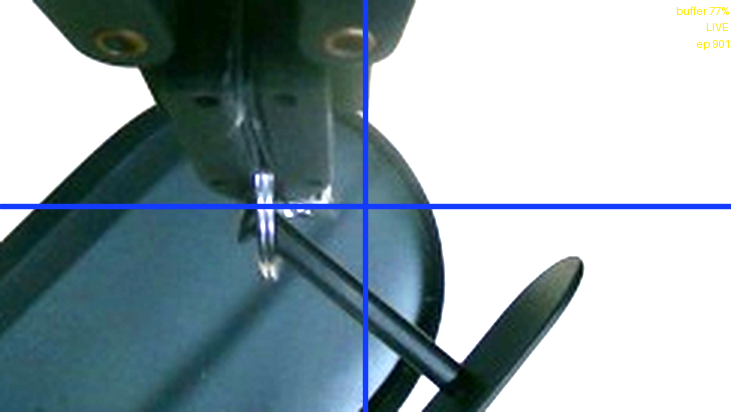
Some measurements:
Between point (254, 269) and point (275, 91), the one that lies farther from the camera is point (254, 269).
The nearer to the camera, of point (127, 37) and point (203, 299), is point (127, 37).
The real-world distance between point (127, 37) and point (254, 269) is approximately 21.0 centimeters.
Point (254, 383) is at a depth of 27.1 centimeters.
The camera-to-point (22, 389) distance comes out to 26.5 centimeters.
